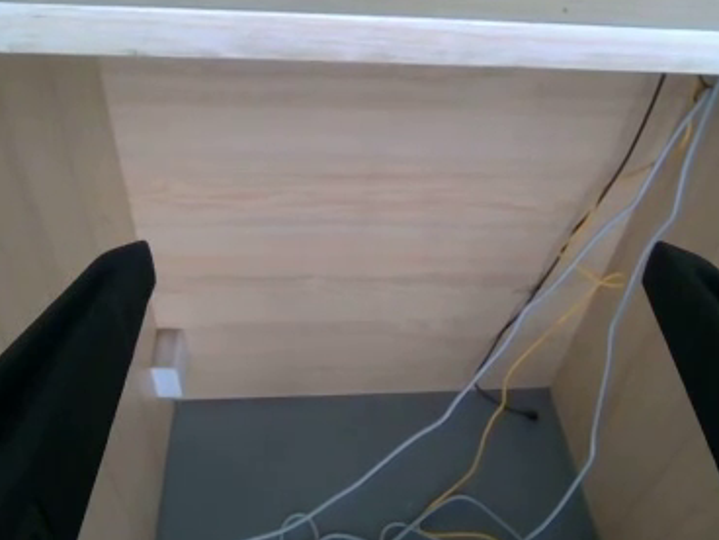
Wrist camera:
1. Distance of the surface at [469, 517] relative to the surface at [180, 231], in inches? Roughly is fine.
~24 inches
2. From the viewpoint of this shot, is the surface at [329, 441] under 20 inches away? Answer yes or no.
no
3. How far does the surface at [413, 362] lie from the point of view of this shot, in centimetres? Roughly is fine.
~108 centimetres
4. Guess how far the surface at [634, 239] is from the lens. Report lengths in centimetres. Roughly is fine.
~90 centimetres
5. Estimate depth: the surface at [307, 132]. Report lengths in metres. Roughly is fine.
~0.74 metres
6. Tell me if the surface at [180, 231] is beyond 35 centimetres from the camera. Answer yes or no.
yes
